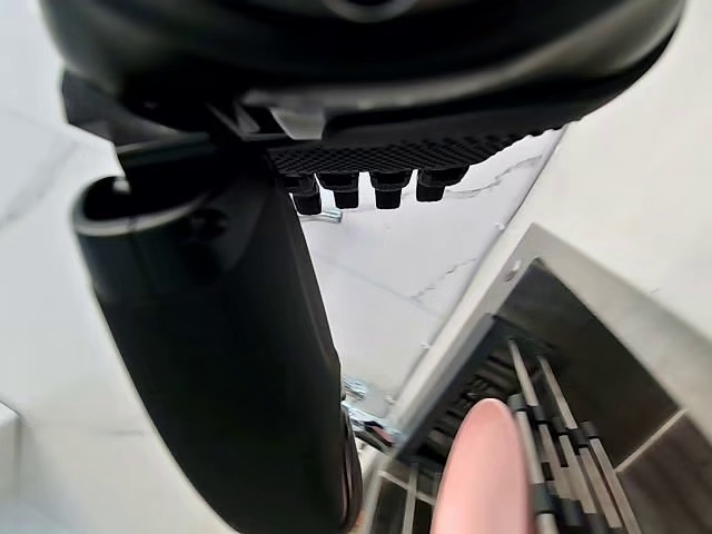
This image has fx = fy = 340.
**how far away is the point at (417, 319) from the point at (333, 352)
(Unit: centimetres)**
43.1

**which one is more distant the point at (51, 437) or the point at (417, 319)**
point at (51, 437)

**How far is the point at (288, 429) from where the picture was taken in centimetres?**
6.4

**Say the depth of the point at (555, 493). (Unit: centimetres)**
17.4

